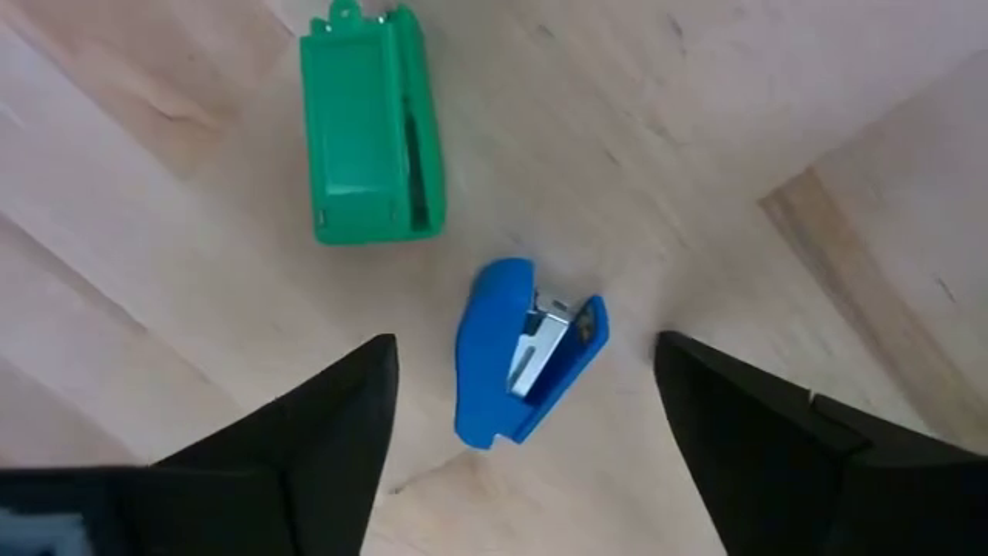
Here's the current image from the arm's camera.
[request] Looking at the front of a transparency of this image, is the green plastic stapler at (372, 127) on the right or left of the small blue plastic stapler at (525, 354)?
[reply] left
[request] Which side of the small blue plastic stapler at (525, 354) is the midpoint between the green plastic stapler at (372, 127) and the small blue plastic stapler at (525, 354), left or right?
[reply] left
